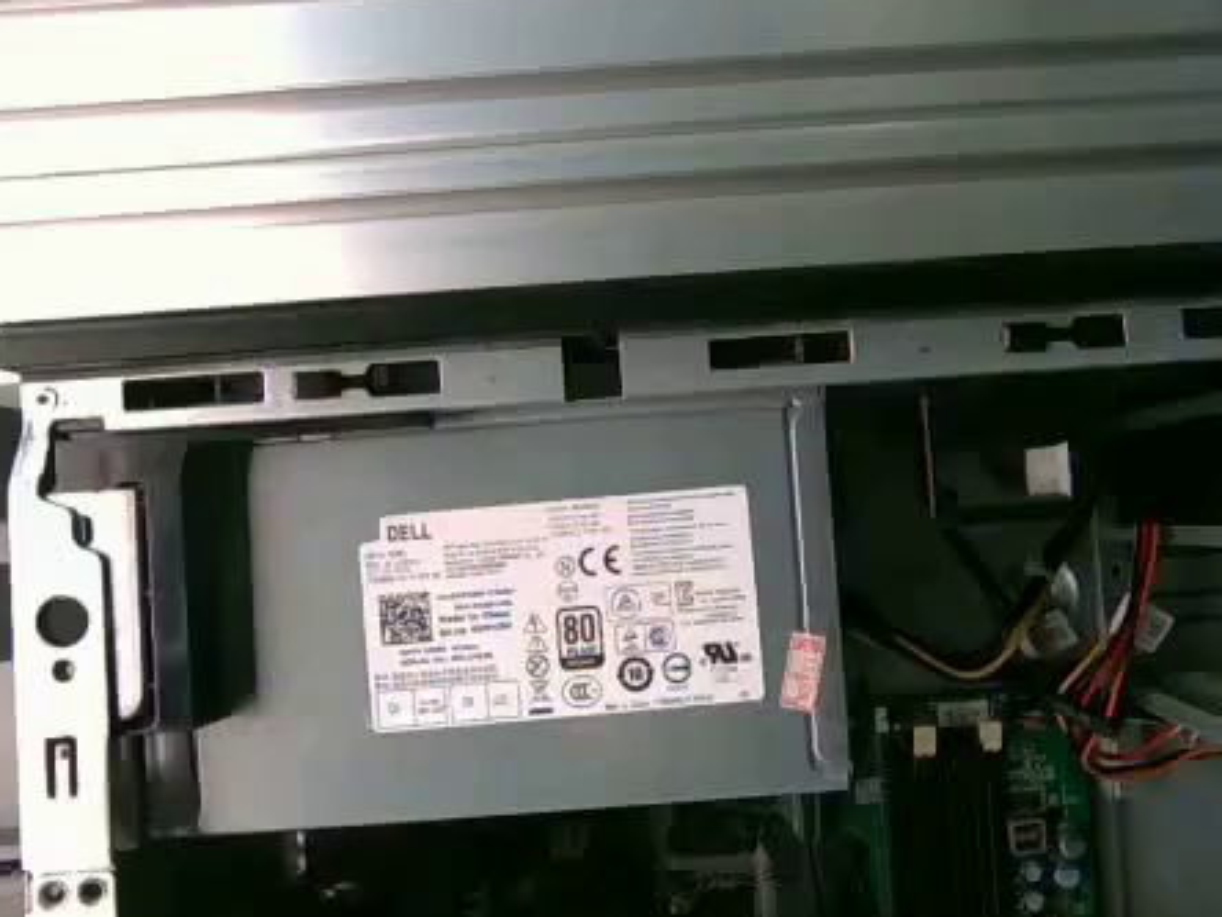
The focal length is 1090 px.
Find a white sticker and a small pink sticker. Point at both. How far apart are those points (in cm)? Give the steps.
White sticker: pixel (582, 604), depth ≈ 21.5 cm
Small pink sticker: pixel (802, 684), depth ≈ 21.5 cm
Offset in the image plane ≈ 4.6 cm
Depth offset = 21.5 - 21.5 = 0.0 cm
Total distance = sqrt(offset in the image plane^2 + depth offset^2) = sqrt(4.6^2 + 0.0^2) = 4.6 cm
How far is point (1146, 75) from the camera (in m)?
0.383
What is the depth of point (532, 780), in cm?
21.3
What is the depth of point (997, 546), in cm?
36.7
